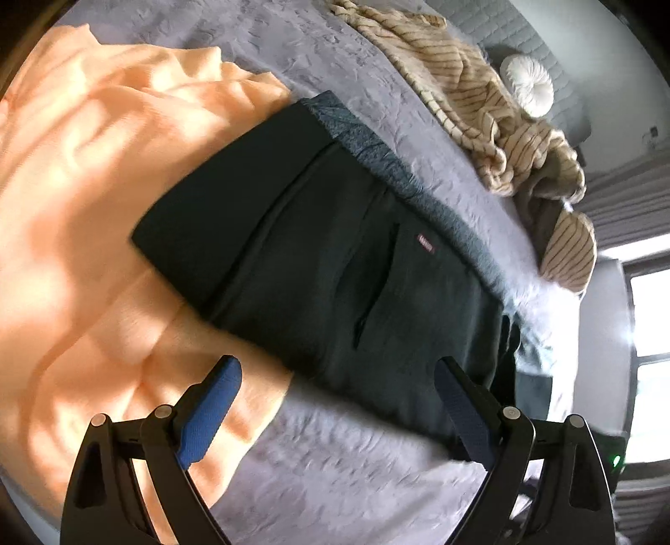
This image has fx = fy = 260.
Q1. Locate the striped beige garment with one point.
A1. (494, 122)

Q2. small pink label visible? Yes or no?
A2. yes

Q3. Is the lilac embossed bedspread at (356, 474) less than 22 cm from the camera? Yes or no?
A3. yes

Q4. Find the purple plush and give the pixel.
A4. no purple plush in this image

